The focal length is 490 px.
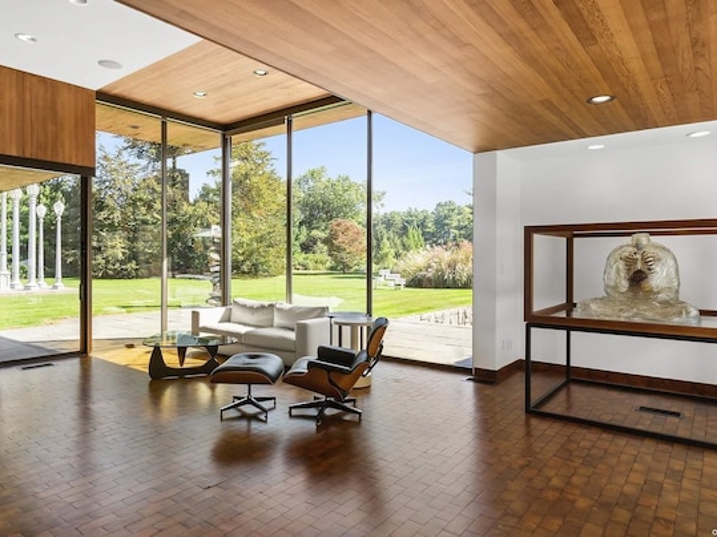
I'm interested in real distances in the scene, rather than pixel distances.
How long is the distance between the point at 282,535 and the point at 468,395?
9.83ft

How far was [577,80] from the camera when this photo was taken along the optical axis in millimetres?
3349

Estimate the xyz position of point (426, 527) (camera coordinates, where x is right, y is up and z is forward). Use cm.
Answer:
(35, -134, 255)

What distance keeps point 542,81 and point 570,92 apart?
1.17 feet

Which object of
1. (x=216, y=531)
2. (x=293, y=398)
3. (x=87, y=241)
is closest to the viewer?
(x=216, y=531)

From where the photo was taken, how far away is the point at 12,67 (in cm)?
574

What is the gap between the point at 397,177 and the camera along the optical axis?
6660mm

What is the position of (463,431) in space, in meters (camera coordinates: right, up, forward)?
(0.84, -1.31, 3.99)

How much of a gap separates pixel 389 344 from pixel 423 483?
377 cm

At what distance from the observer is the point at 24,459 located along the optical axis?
10.6 ft

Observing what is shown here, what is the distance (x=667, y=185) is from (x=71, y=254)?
7.41 meters

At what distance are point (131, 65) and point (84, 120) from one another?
148 cm

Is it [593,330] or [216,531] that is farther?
[593,330]

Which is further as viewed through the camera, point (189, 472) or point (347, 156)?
point (347, 156)

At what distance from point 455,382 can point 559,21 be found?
3958mm

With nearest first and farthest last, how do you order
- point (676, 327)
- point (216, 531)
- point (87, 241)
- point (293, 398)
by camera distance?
point (216, 531)
point (676, 327)
point (293, 398)
point (87, 241)

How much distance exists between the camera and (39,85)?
608 cm

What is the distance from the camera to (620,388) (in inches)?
209

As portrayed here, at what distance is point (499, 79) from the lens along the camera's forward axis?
330cm

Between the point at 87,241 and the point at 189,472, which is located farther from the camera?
the point at 87,241

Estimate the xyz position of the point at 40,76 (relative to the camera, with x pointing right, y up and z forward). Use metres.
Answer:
(-4.08, 2.47, 6.07)

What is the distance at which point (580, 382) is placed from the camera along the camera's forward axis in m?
5.60

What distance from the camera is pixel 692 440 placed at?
380 centimetres
